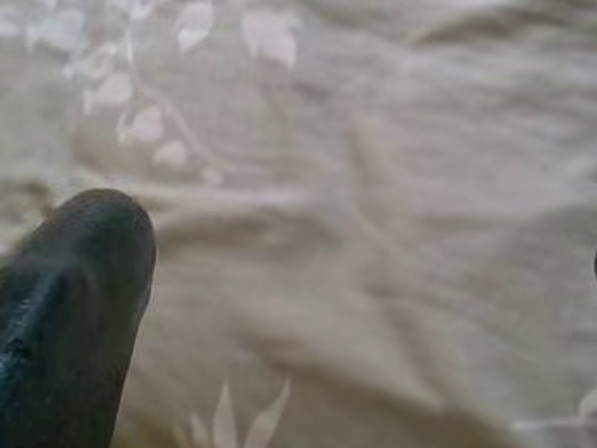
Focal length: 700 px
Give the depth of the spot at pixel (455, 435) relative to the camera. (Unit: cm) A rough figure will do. 29 cm.
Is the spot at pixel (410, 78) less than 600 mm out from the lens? Yes.
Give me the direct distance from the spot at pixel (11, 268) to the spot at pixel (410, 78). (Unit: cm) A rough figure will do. 30 cm.
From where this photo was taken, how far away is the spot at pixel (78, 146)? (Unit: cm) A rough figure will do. 34 cm.
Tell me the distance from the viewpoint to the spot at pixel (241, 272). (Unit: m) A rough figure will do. 0.31 m.
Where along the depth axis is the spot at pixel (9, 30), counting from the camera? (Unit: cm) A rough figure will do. 37 cm.
